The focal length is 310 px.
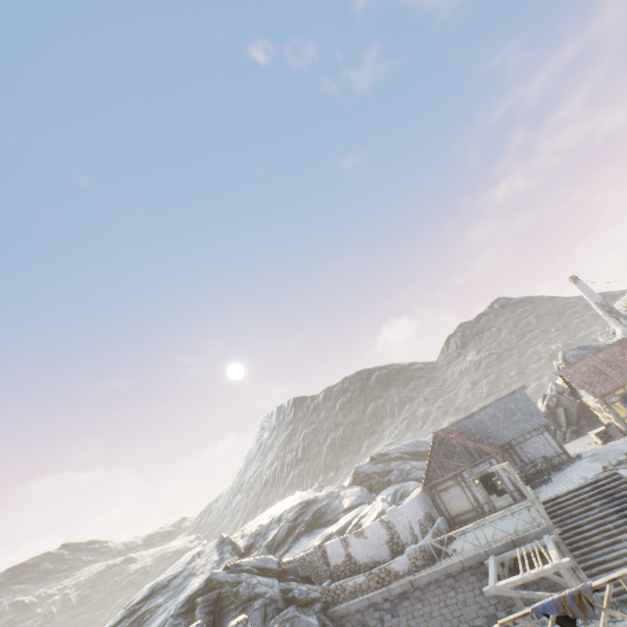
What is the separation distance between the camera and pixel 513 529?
55.6 ft

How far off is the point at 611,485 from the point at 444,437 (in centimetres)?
915

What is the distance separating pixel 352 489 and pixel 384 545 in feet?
55.8

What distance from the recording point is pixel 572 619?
25.5 ft

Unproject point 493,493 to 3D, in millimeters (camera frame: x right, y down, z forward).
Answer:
(14945, 14945, 26062)

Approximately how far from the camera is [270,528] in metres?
31.6

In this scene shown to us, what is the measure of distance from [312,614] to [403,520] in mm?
7605

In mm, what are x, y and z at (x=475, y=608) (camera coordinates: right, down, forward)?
(8182, 14906, 15820)

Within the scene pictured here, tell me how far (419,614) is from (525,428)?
15773mm

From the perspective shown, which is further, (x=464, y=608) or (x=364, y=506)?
(x=364, y=506)

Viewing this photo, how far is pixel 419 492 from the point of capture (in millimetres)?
23328

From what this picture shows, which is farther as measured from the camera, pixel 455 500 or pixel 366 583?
pixel 455 500

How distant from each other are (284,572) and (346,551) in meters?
4.81

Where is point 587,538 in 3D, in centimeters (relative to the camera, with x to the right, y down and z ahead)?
(1403, 1152, 1606)

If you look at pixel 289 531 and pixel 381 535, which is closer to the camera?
pixel 381 535

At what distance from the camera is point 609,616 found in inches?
514

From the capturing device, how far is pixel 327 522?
30.7 m

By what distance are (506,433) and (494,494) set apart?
5110 millimetres

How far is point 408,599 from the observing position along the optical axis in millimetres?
17438

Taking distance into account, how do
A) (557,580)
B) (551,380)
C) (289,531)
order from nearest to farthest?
(557,580) → (289,531) → (551,380)

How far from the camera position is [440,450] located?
23547mm

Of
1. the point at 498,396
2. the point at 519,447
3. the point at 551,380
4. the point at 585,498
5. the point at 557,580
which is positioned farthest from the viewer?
the point at 498,396

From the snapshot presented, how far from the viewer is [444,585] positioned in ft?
55.2
